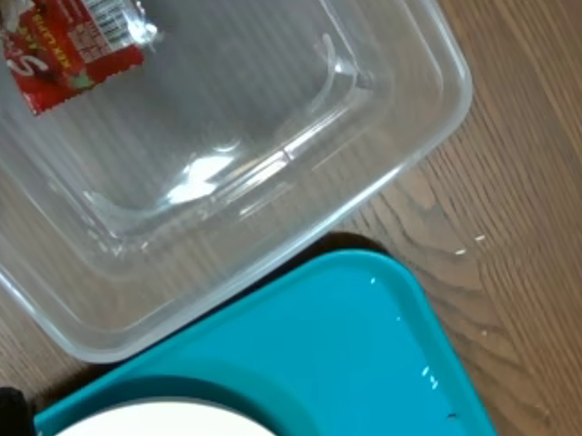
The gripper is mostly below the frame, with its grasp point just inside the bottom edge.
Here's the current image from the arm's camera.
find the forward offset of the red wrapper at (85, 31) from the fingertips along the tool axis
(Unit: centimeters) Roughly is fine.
The red wrapper at (85, 31): 20 cm.
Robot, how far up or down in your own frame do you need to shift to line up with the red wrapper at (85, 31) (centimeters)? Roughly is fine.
Target offset 3 cm up.
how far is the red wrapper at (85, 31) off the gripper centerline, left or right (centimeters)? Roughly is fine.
My estimate is 10 cm to the left.
